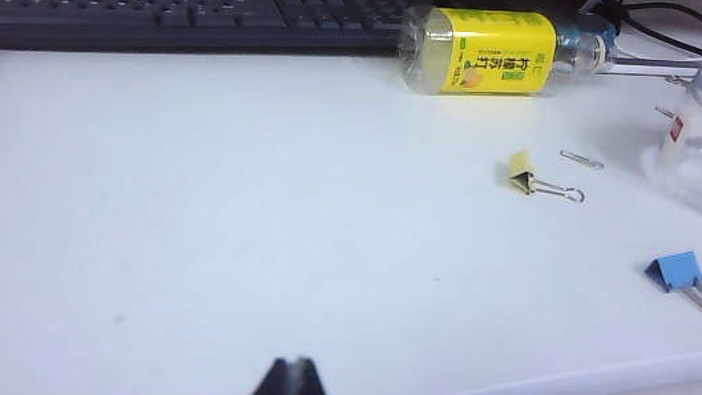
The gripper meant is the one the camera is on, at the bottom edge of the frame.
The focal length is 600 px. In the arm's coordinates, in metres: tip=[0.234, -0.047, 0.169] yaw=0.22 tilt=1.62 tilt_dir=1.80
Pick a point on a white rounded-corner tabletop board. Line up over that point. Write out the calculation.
White rounded-corner tabletop board: pixel (186, 240)
Spot straight below the gripper: below the image
Error right in the image ≈ -0.058 m
Error up in the image ≈ 0.163 m
Image right, in the arm's axes = (cos(yaw), sin(yaw)) = (cos(0.22), sin(0.22)) = (0.976, 0.218)
Image up, in the arm's axes = (-sin(yaw), cos(yaw)) = (-0.218, 0.976)
Move = error right × image right + error up × image up = -0.058 × (0.976, 0.218) + 0.163 × (-0.218, 0.976) = (-0.092, 0.146) m
Goal = tip + move = (0.234, -0.047) + (-0.092, 0.146) = (0.142, 0.099) m
Distance to move = √((-0.092)² + 0.146²) = 0.173 m
Already lined up (within 0.02 m)? 0.173 ≥ 0.02, so no
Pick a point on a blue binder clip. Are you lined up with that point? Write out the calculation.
Blue binder clip: pixel (677, 273)
Spot straight below the gripper: below the image
Error right in the image ≈ 0.181 m
Error up in the image ≈ 0.172 m
Image right, in the arm's axes = (cos(yaw), sin(yaw)) = (cos(0.22), sin(0.22)) = (0.976, 0.218)
Image up, in the arm's axes = (-sin(yaw), cos(yaw)) = (-0.218, 0.976)
Move = error right × image right + error up × image up = 0.181 × (0.976, 0.218) + 0.172 × (-0.218, 0.976) = (0.139, 0.207) m
Goal = tip + move = (0.234, -0.047) + (0.139, 0.207) = (0.373, 0.160) m
Distance to move = √(0.139² + 0.207²) = 0.249 m
Lined up (within 0.02 m)? 0.249 ≥ 0.02, so no
